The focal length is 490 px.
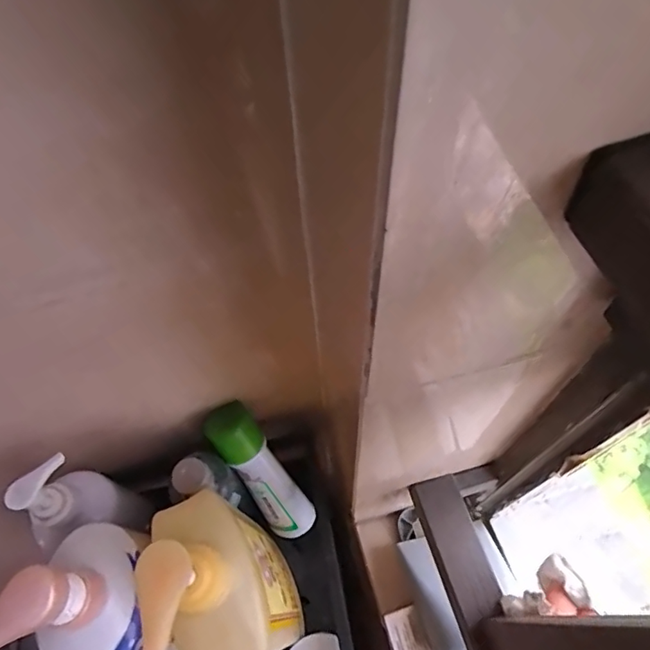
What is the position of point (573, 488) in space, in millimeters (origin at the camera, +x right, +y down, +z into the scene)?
(272, 179, 540)

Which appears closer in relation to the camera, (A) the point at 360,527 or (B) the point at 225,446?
(B) the point at 225,446

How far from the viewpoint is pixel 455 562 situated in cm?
37.8

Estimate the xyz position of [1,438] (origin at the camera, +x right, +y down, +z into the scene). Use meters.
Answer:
(-0.263, 0.092, 0.401)

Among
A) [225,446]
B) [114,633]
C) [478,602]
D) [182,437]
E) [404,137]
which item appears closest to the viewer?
[404,137]

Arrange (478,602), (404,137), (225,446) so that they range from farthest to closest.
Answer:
(225,446) → (478,602) → (404,137)

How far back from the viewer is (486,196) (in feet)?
0.394

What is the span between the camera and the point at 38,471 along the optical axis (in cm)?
34.4

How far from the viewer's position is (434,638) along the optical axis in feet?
1.391

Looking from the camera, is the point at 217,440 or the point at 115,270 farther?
the point at 217,440

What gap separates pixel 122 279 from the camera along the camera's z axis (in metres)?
0.342

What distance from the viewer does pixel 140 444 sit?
0.468m

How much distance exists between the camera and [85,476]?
1.345 ft

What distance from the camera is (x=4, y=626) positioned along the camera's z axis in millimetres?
245

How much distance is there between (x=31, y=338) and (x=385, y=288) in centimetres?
28.7

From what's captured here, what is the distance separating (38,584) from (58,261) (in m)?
0.176

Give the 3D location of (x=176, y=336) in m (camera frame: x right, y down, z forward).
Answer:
(-0.126, 0.010, 0.420)

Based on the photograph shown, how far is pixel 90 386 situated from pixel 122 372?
0.089ft

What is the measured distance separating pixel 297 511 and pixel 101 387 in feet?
0.717

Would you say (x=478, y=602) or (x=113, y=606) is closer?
(x=113, y=606)

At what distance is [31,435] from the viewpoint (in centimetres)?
41.2

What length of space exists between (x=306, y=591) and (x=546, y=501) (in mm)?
277

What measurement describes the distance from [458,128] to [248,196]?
0.901ft
